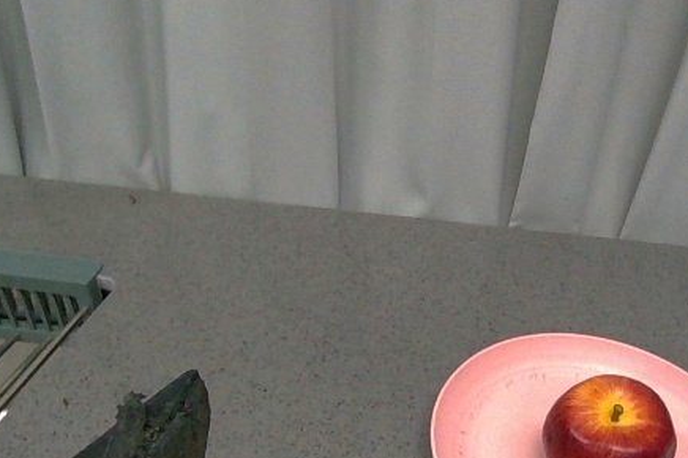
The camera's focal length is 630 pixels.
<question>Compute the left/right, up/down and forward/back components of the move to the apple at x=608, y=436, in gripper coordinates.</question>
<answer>Right 4.4 in, down 8.1 in, forward 7.9 in</answer>
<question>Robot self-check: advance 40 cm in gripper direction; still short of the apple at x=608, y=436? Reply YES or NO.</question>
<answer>NO</answer>
